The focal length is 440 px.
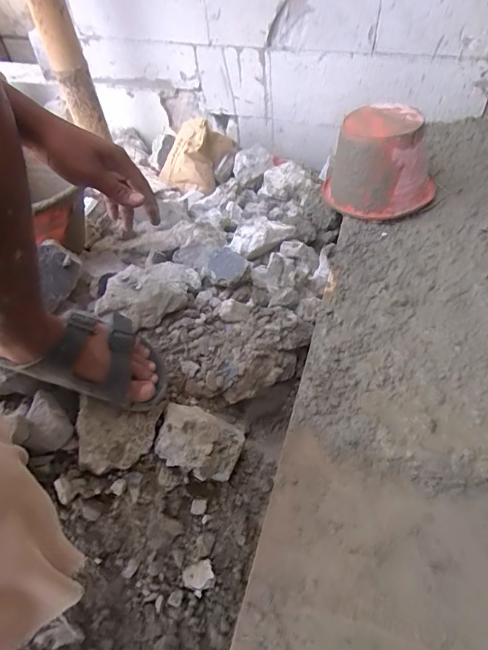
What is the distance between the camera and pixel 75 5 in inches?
54.68

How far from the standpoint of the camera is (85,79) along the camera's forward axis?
1.250 meters

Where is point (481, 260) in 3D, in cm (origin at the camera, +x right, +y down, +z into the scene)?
(46.3, -12.6, 86.3)

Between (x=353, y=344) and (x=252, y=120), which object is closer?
(x=353, y=344)

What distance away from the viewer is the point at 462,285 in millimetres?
833

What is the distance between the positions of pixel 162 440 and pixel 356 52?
46.13 inches

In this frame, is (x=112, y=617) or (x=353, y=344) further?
(x=353, y=344)

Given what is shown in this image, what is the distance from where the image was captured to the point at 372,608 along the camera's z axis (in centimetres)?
52.1

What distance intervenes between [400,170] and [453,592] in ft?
2.393

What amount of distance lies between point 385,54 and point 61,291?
3.544 feet

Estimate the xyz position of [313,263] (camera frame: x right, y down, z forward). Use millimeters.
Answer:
(146, -129, 927)

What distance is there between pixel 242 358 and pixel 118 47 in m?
1.271

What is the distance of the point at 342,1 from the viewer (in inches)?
43.67

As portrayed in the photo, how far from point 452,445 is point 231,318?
1.263 feet

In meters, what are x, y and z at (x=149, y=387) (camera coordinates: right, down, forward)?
(-0.126, 0.083, 0.591)

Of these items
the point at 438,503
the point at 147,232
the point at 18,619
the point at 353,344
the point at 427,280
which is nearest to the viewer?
the point at 18,619

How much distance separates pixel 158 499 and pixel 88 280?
0.383 m

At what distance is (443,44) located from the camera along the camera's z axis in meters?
1.160

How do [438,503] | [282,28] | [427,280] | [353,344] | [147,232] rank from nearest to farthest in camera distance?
[438,503] < [353,344] < [427,280] < [147,232] < [282,28]

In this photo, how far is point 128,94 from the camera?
5.052 ft

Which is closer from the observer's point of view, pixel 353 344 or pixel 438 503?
pixel 438 503

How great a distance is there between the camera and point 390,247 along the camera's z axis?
907mm

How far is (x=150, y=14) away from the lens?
1326mm
